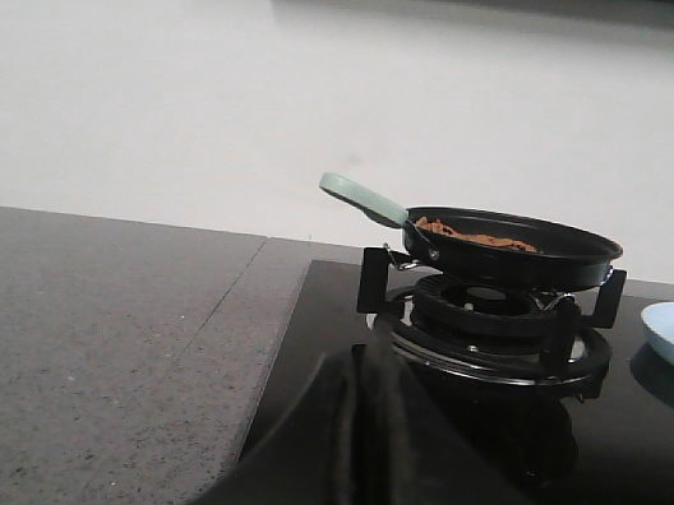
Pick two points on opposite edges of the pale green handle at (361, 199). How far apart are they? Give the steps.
Actual span ≈ 6.2 cm
Edge pixels: (320, 178), (405, 222)
Span in pixels = sqrt((405 - 320)^2 + (222 - 178)^2) = 96 px
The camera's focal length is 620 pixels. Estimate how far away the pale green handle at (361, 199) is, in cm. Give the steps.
Distance = focal length * actual span / span in pixels = 620 * 6.2 / 96 = 40.0 cm
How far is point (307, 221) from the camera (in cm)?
74.8
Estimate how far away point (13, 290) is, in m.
0.491
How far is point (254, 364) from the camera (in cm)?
40.8
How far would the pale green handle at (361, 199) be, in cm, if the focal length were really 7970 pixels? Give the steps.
Distance = focal length * actual span / span in pixels = 7970 * 6.2 / 96 = 514.7 cm
